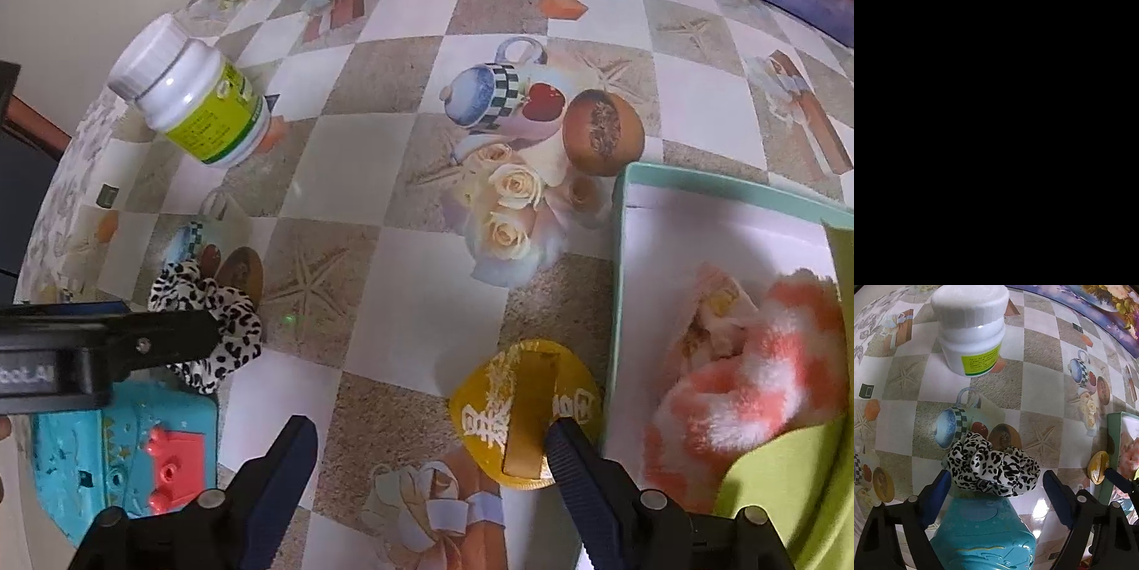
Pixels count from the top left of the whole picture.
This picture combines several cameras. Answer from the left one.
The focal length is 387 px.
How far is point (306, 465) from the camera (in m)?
0.094
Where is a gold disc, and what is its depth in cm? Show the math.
Position in the image: (522, 408)
Opposite edges: (476, 463), (582, 360)
Apparent size = sqrt((582 - 476)^2 + (463 - 360)^2) = 148 px
Physical size ≈ 5.0 cm
Depth = focal length * physical size / apparent size = 387 * 5.0 / 148 = 13.1 cm
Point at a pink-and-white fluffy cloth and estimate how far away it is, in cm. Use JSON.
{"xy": [749, 377], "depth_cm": 7.2}
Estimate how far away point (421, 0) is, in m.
0.201
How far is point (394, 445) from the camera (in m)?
0.150
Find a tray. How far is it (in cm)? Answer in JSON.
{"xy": [619, 252], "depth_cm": 11.2}
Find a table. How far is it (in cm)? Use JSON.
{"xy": [395, 276], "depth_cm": 16.4}
